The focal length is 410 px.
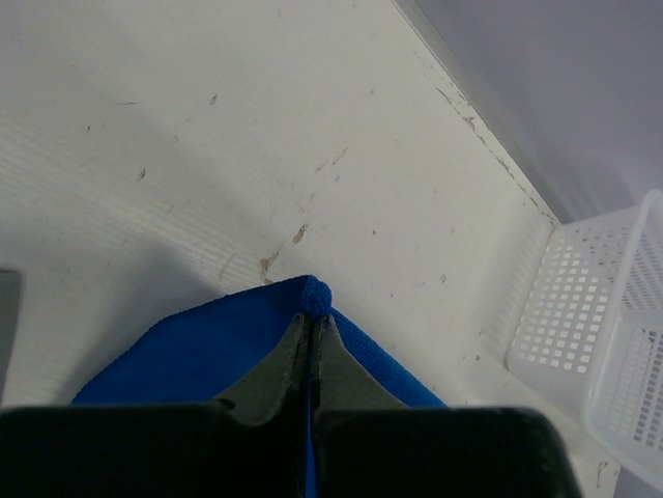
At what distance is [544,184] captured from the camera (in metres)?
0.48

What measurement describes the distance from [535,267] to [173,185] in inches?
16.35

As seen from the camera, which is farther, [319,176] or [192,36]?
[319,176]

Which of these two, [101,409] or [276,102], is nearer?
[101,409]

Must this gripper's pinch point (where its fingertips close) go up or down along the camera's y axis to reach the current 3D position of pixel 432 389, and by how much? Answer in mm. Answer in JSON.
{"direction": "down", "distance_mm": 106}

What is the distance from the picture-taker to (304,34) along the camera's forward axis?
273mm

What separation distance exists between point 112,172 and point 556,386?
0.41 m

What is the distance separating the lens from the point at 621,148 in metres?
0.40

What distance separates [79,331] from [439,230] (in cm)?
28.8

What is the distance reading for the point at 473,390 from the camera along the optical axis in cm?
42.3

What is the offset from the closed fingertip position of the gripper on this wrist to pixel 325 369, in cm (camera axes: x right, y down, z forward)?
(0.5, 0.2, -5.7)

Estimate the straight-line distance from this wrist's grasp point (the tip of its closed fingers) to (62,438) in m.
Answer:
0.12

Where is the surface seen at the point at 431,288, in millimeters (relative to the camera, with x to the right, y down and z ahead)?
(86, 33, 371)

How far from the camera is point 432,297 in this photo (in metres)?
0.37

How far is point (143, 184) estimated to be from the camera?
22.2 cm

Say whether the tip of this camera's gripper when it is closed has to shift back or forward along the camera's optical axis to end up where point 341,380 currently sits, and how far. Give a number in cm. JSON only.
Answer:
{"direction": "back", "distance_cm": 6.3}

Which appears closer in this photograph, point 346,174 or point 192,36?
point 192,36

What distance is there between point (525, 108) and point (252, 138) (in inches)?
11.63

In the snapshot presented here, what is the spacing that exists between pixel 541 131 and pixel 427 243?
0.631ft

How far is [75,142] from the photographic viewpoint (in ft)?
0.66

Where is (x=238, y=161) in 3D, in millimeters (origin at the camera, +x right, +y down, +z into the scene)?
(-62, -57, 253)

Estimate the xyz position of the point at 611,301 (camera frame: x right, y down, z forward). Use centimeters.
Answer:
(25.1, 4.5, 36.7)

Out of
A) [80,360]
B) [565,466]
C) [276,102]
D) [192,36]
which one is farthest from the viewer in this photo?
[276,102]

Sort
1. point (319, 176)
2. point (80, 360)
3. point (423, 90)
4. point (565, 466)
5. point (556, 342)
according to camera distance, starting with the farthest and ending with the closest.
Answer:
point (556, 342) > point (423, 90) > point (319, 176) > point (80, 360) > point (565, 466)

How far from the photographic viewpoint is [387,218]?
332mm

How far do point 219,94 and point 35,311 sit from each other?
15.3 cm

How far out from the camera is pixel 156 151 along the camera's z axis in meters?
0.23
